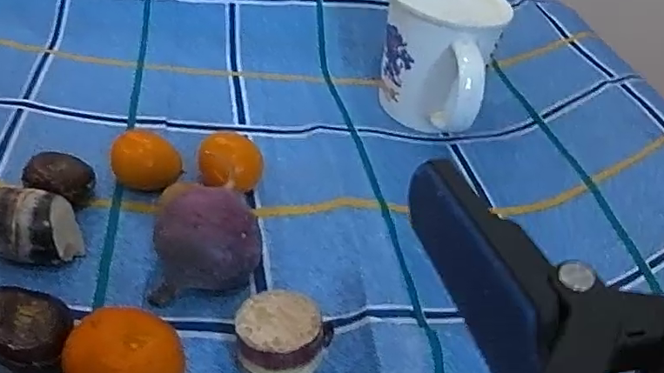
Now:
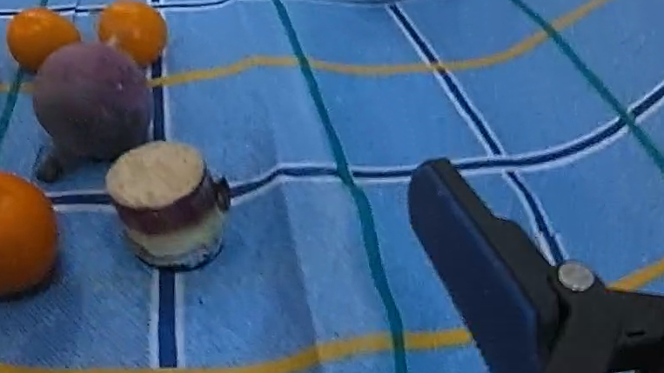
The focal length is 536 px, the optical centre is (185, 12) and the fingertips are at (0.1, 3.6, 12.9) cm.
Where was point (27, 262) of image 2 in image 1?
out of view
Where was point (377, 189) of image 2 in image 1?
[445, 329]
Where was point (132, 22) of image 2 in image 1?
[236, 157]
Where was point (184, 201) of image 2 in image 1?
[306, 347]
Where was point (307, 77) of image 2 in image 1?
[387, 221]
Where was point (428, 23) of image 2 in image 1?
[485, 166]
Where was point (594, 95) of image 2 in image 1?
[621, 246]
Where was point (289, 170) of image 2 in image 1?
[376, 312]
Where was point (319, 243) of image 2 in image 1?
out of view
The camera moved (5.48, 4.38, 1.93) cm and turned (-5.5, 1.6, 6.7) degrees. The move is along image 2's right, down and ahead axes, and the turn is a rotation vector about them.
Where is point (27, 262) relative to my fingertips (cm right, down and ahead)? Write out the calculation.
Same point in image 1: out of view, so can't triangulate
Depth by eye ≈ 15.5 cm
Right of the camera ≈ -5.1 cm
Down from the camera ≈ 8.1 cm
From the fingertips = (right, down, depth) − fingertips = (-5.1, 8.1, 15.5) − (0.1, 3.6, 12.9) = (-5.2, 4.5, 2.6) cm
Between the fingers? no
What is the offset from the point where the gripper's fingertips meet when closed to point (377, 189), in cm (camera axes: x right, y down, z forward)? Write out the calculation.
Same point in image 1: (445, 329)
Lens distortion: too large to triangulate
Depth by eye ≈ 18.7 cm
Right of the camera ≈ 7.3 cm
Down from the camera ≈ 6.7 cm
From the fingertips = (right, down, depth) − fingertips = (7.3, 6.7, 18.7) − (0.1, 3.6, 12.9) = (7.2, 3.1, 5.8) cm
Between the fingers? no
